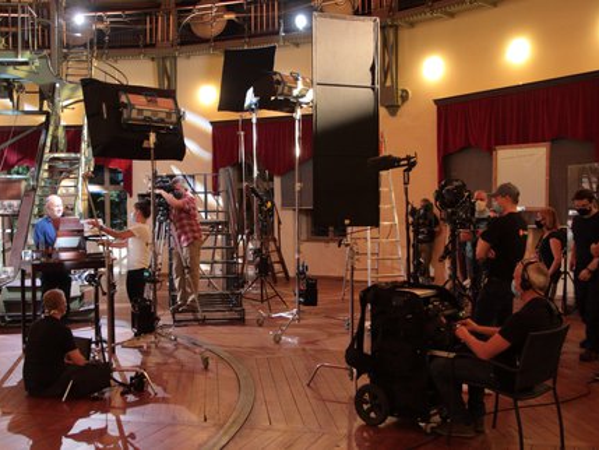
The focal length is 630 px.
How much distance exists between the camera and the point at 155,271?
567 cm

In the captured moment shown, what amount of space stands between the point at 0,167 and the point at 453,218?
35.5 feet

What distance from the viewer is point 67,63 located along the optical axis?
35.2 feet

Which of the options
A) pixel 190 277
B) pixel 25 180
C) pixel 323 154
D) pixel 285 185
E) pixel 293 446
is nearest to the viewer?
pixel 293 446

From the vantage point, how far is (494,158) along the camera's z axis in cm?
1032

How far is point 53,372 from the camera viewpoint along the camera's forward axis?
14.7 feet

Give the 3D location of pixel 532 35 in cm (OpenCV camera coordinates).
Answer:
(357, -290, 992)

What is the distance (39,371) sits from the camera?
446cm

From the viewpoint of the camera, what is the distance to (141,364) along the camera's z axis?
557 cm

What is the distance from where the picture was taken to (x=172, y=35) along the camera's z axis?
524 inches

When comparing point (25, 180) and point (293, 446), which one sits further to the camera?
point (25, 180)

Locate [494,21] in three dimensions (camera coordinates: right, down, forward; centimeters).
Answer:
(315, -329, 1044)

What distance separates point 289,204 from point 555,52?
566cm

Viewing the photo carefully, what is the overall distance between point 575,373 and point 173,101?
4.23m

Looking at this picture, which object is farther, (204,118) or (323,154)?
(204,118)

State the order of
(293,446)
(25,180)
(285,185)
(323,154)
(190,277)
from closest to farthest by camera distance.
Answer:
(293,446) < (323,154) < (190,277) < (25,180) < (285,185)

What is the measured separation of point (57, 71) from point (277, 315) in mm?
5371

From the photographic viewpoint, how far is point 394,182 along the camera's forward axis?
11824mm

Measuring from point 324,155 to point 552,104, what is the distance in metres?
5.62

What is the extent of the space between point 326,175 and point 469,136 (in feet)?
19.9

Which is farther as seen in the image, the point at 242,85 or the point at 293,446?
the point at 242,85

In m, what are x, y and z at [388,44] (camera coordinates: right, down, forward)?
(1.61, -3.27, 11.55)

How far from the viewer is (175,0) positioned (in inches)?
530
